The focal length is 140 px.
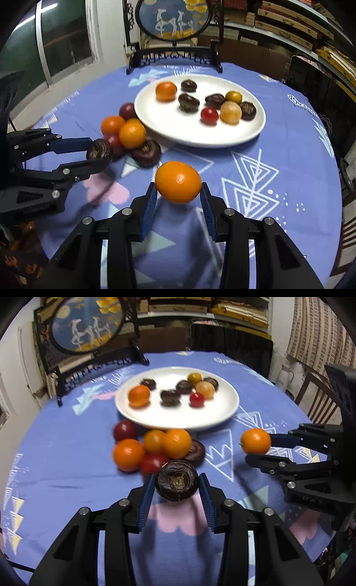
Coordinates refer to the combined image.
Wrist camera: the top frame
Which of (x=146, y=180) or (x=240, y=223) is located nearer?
(x=240, y=223)

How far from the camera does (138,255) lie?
109 mm

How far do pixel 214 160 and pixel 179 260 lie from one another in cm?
13.9

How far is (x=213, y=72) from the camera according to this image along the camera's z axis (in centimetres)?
46.4

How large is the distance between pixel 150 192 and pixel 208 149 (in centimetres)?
12.9

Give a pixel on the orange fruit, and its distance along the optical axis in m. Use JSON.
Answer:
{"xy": [178, 182], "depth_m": 0.102}

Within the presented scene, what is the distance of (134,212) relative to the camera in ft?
0.248

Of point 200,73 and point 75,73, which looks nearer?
point 200,73

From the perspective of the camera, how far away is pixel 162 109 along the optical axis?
264 mm

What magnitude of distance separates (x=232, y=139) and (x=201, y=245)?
0.527 feet

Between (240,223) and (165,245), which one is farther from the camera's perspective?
(165,245)

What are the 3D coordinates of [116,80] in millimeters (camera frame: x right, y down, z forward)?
(-236, -267, 426)

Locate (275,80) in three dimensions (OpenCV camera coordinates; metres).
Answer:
(0.453, -0.333, 0.463)

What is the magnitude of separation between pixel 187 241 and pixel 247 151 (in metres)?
0.161

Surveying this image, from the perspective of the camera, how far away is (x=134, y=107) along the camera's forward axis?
22.1 centimetres

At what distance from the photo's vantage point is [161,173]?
11.2cm

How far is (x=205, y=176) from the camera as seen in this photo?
17.6 centimetres

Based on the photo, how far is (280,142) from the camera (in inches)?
8.33
